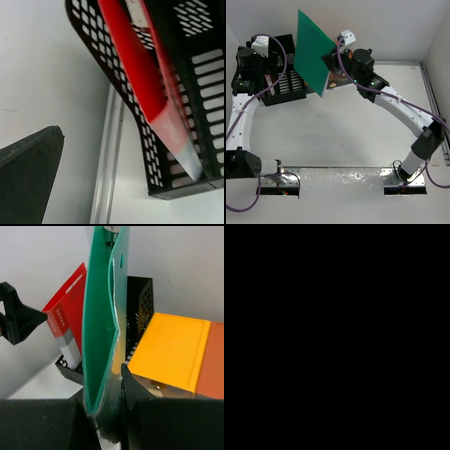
Would you say the spot at pixel (153,151) lies more than 35 in from where the camera is? Format: JSON
Answer: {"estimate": false}
Would you say the spot at pixel (210,148) lies more than 9.9 in from where the camera is? Format: JSON
Answer: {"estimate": true}
Would you say the spot at pixel (120,213) lies more than 50 in from where the camera is? Format: JSON
Answer: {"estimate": false}
Would you say the spot at pixel (99,136) lies more than 40 in from where the camera is? Format: JSON
Answer: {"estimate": false}
Would you say the spot at pixel (14,221) lies more than 2.7 in from where the camera is? Format: JSON
Answer: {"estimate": true}
Would you say the spot at pixel (97,111) lies more than 50 in from where the camera is? Format: JSON
Answer: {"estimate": false}
What's the 3D distance the spot at pixel (21,216) to the spot at pixel (97,111)? Answer in inches. Format: JSON
Answer: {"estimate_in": 22.7}
Tell me the distance from the viewpoint to the spot at pixel (21,216). Answer in inches. Format: JSON
Answer: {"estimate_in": 4.6}
